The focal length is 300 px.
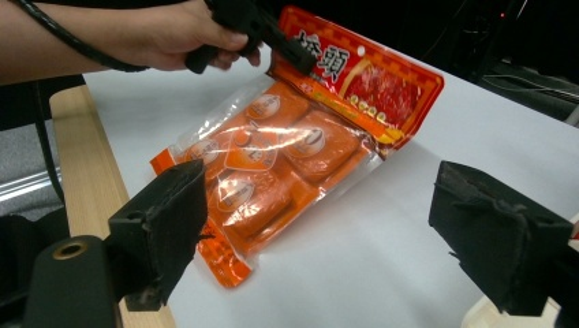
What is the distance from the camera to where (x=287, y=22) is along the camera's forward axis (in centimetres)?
32.8

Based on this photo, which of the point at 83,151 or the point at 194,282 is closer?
the point at 194,282

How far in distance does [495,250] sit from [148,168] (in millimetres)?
321

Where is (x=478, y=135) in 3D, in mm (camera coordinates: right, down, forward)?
(234, -34, 364)

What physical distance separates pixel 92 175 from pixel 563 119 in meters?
1.97

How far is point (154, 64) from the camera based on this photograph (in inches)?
13.38

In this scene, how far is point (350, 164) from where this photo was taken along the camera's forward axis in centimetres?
26.4

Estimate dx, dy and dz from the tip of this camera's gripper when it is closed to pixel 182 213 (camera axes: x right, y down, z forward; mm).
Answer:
(-37, 7, -34)

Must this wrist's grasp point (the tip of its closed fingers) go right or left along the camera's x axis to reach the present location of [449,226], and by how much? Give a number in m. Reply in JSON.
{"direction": "right", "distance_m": 0.038}

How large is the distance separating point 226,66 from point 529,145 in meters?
0.38

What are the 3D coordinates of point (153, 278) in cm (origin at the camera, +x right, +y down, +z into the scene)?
(-3.1, 2.6, 6.7)

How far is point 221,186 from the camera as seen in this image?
0.27m

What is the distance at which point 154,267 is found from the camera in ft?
0.22

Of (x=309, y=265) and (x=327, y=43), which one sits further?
(x=327, y=43)

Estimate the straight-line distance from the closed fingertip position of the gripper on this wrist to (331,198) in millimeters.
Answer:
183

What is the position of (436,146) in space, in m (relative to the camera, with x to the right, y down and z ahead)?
(0.174, -0.020, 0.349)

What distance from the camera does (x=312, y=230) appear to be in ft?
0.86

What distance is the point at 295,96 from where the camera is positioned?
318 mm

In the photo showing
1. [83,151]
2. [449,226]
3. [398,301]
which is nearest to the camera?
[449,226]

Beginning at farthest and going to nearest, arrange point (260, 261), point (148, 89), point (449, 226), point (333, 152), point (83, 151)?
point (148, 89)
point (83, 151)
point (333, 152)
point (260, 261)
point (449, 226)

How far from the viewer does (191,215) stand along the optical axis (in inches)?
3.30

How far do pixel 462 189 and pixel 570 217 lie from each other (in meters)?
0.29

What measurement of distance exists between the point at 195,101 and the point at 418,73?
0.29 metres

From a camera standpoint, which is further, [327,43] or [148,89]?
[148,89]

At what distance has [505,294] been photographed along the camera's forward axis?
0.07 meters

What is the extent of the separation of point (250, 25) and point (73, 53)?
192 millimetres

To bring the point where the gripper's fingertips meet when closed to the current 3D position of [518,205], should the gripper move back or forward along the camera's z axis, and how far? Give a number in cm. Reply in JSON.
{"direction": "back", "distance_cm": 4.6}
